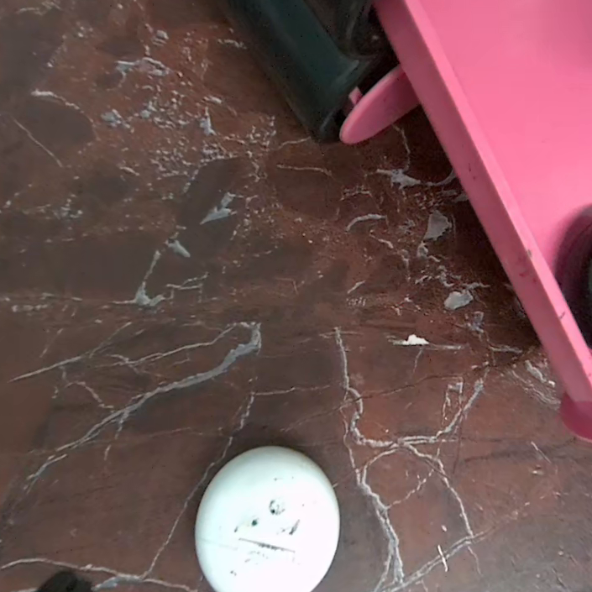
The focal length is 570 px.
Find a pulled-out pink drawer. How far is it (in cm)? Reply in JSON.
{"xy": [563, 34], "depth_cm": 20.7}
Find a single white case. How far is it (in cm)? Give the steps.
Position in the image: (264, 529)
Opposite edges: (195, 529), (339, 529)
Span in pixels = 339 − 195 = 144 px
Actual span ≈ 4.9 cm
Distance = focal length × actual span / span in pixels = 570 × 4.9 / 144 = 19.4 cm
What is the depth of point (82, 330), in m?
0.210
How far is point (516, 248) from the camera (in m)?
0.171
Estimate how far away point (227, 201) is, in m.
0.231
